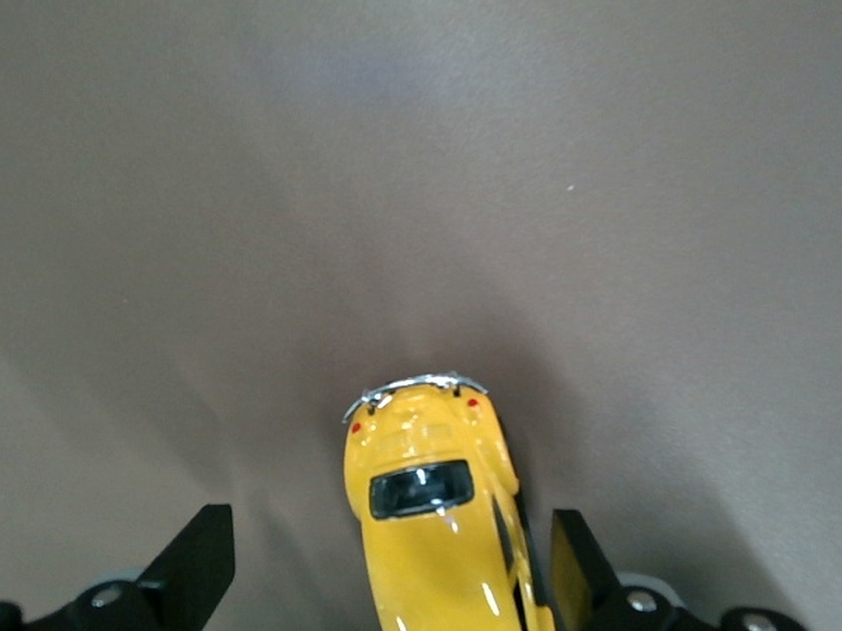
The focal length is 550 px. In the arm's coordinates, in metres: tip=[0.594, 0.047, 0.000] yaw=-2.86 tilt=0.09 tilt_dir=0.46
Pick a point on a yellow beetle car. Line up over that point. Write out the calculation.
Yellow beetle car: at (431, 478)
Spot straight below the gripper: (397, 520)
Gap right in the picture ≈ 0.012 m
Gap up in the picture ≈ 0.025 m
Picture right, in the arm's axes = (cos(yaw), sin(yaw)) = (cos(-2.86), sin(-2.86)) = (-0.961, -0.278)
Picture up, in the arm's axes = (-sin(yaw), cos(yaw)) = (0.278, -0.961)
Move = gap right × picture right + gap up × picture up = 0.012 × (-0.961, -0.278) + 0.025 × (0.278, -0.961) = (-0.005, -0.027) m
New position = tip + move = (0.594, 0.047) + (-0.005, -0.027) = (0.589, 0.020) m
Distance to move = √((-0.005)² + (-0.027)²) = 0.027 m
Lined up before the move (within 0.02 m)? 0.027 ≥ 0.02, so no
